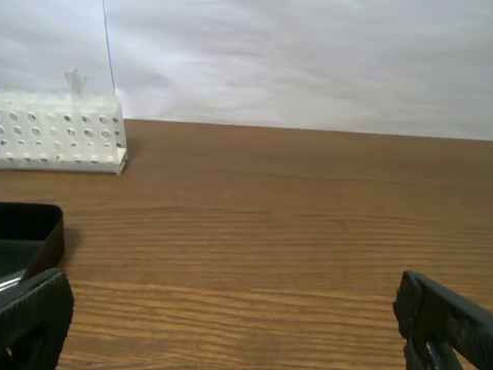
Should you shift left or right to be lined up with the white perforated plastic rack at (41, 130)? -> Left, no doubt.
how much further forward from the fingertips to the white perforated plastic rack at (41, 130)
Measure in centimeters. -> 34.0 centimeters or so.
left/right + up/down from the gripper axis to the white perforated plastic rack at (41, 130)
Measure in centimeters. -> Move the gripper 25.5 centimeters left and 6.6 centimeters down.
